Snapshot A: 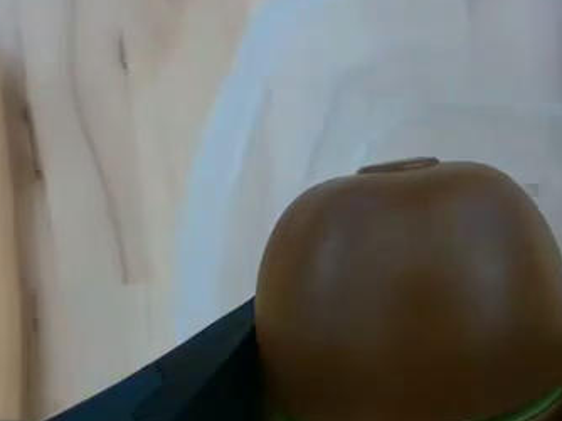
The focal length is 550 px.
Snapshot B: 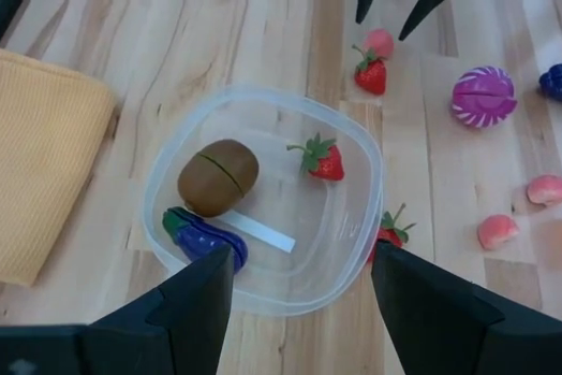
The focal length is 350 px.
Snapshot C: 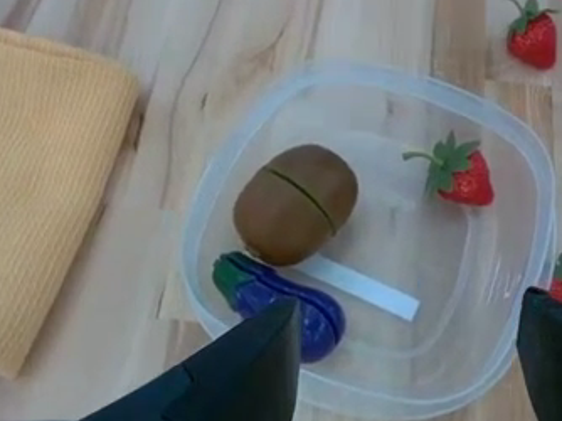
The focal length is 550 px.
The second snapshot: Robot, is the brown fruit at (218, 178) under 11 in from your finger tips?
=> yes
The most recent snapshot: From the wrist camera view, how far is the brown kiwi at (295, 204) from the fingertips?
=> 6.2 in in a straight line.
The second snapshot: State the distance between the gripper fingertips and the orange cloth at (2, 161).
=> 11.2 in from the fingertips.
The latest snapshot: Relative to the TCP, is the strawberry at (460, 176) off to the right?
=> yes
